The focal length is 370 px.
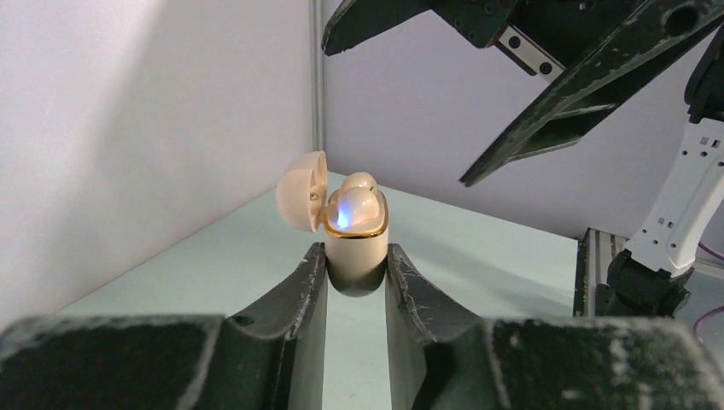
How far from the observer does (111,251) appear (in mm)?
619

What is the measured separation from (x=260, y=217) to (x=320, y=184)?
0.72 metres

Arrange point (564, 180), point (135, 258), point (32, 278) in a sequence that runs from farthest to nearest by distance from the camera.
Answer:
point (564, 180)
point (135, 258)
point (32, 278)

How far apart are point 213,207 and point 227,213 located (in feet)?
0.15

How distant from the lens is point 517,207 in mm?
894

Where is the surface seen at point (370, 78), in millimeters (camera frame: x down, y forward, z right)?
(-323, 933, 14)

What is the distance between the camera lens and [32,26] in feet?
1.51

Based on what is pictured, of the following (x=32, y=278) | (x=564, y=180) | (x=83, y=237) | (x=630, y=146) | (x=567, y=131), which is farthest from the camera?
(x=564, y=180)

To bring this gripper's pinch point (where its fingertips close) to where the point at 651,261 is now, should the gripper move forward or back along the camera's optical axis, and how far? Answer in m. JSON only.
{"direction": "forward", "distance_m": 0.329}

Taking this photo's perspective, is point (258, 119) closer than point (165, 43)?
No

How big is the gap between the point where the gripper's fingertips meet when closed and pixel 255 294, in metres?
0.51

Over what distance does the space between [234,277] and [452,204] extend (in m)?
0.58

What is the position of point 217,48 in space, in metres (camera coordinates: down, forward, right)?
(-0.301, 0.701, -0.283)

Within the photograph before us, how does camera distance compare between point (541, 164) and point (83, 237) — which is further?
point (541, 164)

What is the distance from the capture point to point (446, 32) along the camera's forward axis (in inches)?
31.55

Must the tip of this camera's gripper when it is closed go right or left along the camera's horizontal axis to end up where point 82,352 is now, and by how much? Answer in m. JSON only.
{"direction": "left", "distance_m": 0.024}

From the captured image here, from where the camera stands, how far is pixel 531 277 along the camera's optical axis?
0.68m

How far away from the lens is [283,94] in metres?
0.90

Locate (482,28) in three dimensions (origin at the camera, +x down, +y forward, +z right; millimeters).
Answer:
(-87, 180, 58)

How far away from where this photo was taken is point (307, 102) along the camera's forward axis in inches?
39.21

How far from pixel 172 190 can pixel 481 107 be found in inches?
26.56

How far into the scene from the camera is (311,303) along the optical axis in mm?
88

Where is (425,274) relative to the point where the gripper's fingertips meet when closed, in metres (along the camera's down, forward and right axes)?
(0.108, 0.525, 0.113)

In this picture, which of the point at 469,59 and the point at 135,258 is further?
the point at 469,59

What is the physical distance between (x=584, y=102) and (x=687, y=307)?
0.70 meters

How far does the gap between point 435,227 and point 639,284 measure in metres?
0.39

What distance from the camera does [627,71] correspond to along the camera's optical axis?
129mm
